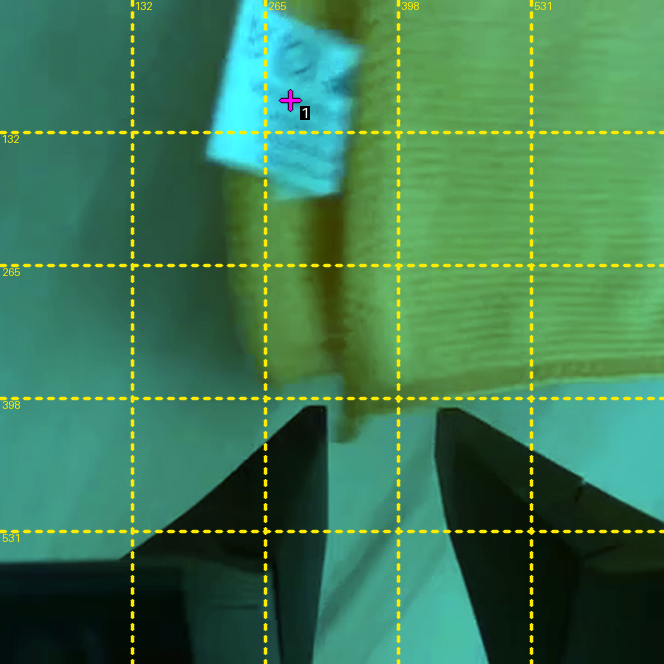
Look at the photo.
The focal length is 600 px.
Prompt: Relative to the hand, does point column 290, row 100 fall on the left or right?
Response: left

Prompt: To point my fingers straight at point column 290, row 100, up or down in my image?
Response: up

